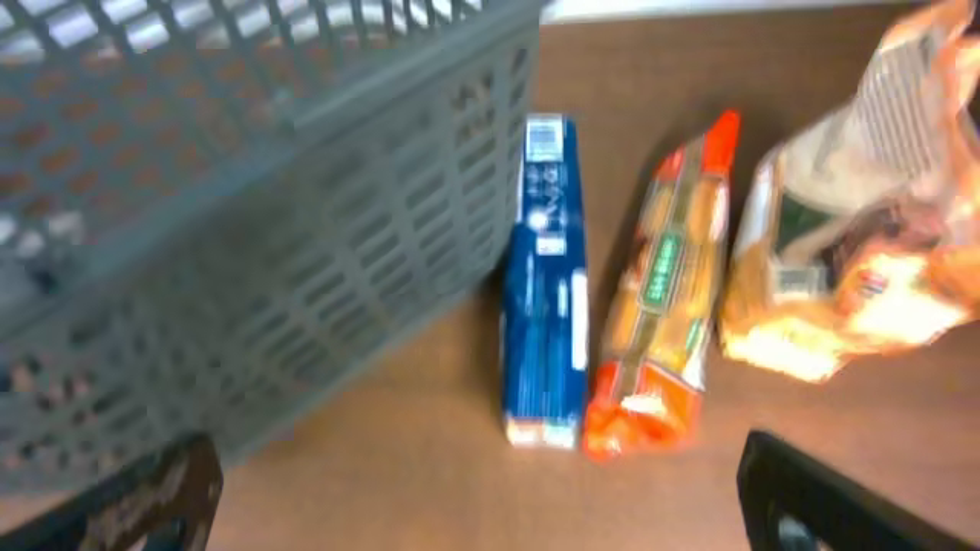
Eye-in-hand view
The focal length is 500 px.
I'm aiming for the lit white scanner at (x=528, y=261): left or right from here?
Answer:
I can't spot any lit white scanner.
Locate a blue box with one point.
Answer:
(x=547, y=276)
